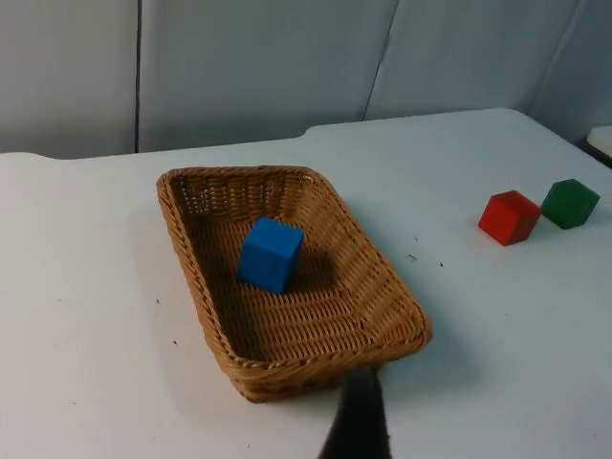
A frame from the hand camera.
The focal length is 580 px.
Which has the lower depth value, the surface at (328,144) or the blue cube near (270,252)? Between the surface at (328,144) and the blue cube near (270,252), the one more in the foreground is the blue cube near (270,252).
Using depth, how far is the blue cube near (270,252) from the basket near (288,277)? The vector from the blue cube near (270,252) to the basket near (288,277) has a length of 3.6 centimetres.
How far apart, point to point, are the surface at (68,163) and the surface at (142,360)? The estimated distance from the surface at (142,360) to the surface at (68,163) is 32.7 centimetres.
How far back from the lens is the surface at (281,182)? The depth at the surface at (281,182) is 68.6 centimetres.
